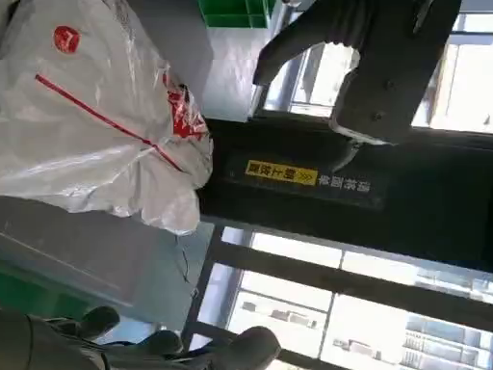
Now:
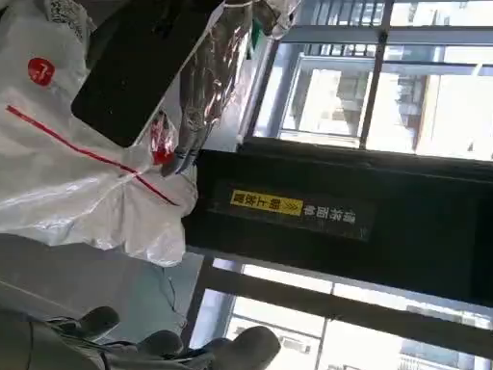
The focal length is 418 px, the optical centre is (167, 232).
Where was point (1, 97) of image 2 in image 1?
[30, 67]
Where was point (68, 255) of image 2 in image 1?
[88, 222]
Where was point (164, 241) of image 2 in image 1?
[178, 210]
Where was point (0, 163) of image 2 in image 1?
[28, 130]
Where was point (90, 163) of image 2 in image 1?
[114, 134]
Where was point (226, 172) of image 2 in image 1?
[242, 143]
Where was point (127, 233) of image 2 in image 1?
[144, 202]
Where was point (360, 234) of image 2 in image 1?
[374, 203]
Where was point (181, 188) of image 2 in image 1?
[197, 158]
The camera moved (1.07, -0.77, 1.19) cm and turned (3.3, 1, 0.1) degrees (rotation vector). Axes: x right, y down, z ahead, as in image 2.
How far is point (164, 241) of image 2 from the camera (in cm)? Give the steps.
Same point in image 1: (178, 210)
Lens distortion: small
Corrected for the turn = (178, 210) rotated by (-3.3, -1, -0.1) degrees = (171, 234)
Shift in x = 171 - 164 = 7 px, too small to triangulate
Depth ~ 47.8 cm
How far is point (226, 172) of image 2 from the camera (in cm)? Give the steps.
Same point in image 1: (242, 143)
Lens distortion: small
Corrected for the turn = (242, 143) rotated by (-3.3, -1, -0.1) degrees = (234, 168)
Shift in x = 234 - 226 = 8 px, too small to triangulate
Depth ~ 57.7 cm
